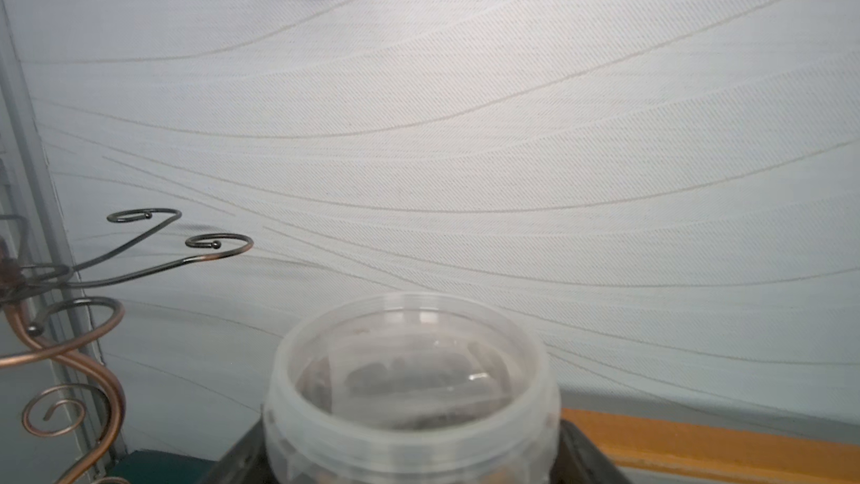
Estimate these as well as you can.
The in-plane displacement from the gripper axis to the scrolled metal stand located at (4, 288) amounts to 22.9 cm to the left and 2.5 cm down.
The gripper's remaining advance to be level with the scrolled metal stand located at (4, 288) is 10.2 cm.
